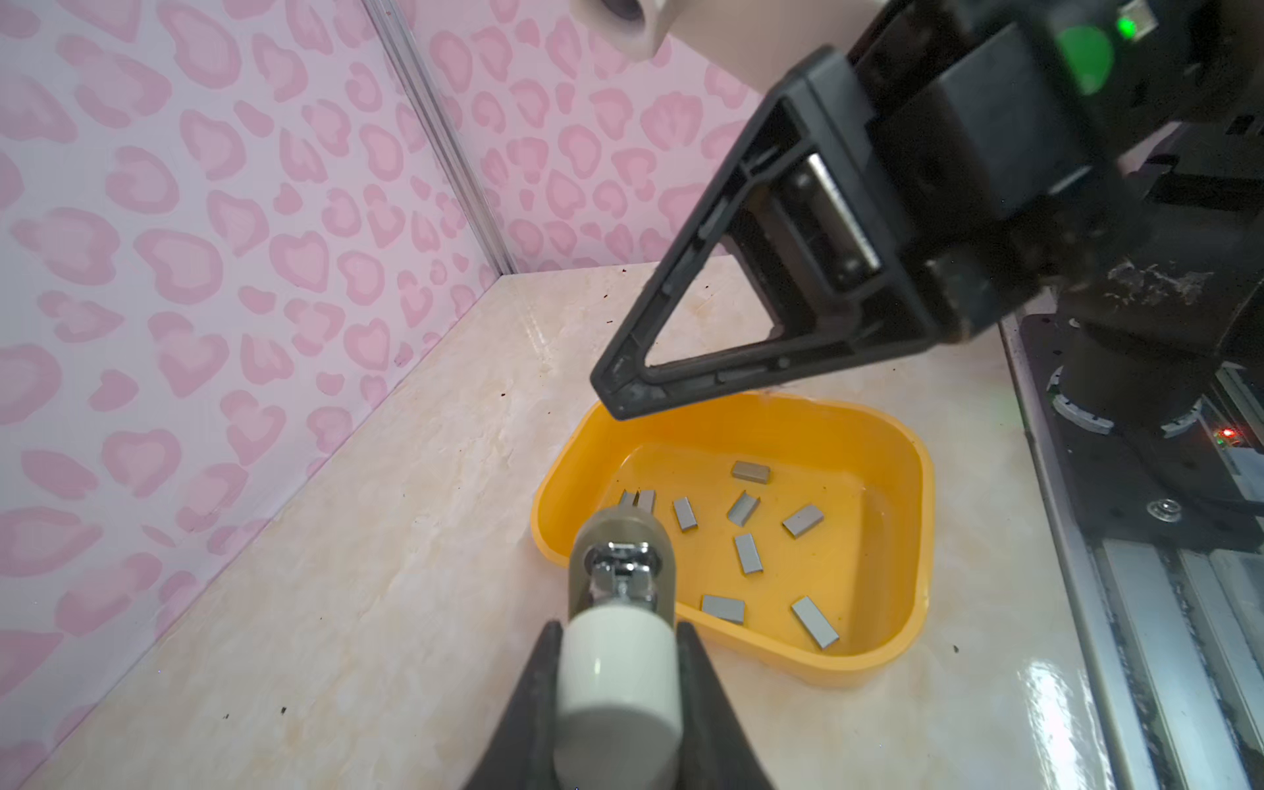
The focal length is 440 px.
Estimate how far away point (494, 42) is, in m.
0.620
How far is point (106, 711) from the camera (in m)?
0.396
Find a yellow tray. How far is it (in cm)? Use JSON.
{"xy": [844, 459], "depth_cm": 32.5}
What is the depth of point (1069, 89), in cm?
7.6
